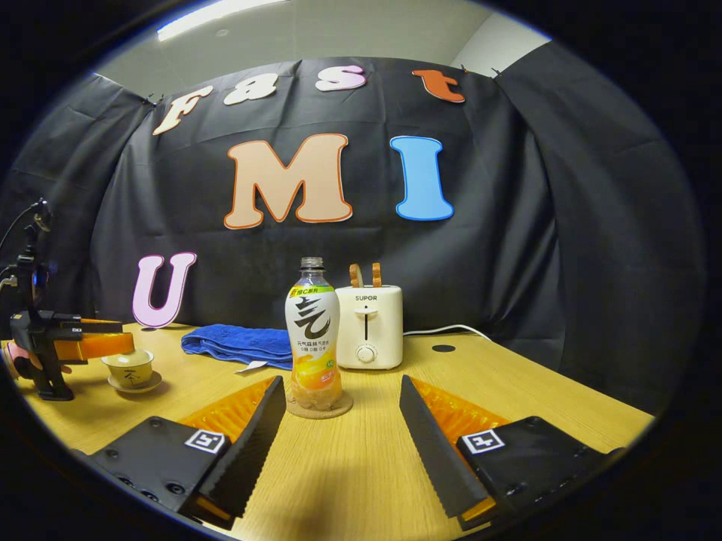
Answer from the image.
Weighing the bottle against the white toaster for camera distance, the nearer is the bottle.
The bottle is approximately 5.4 centimetres in width.
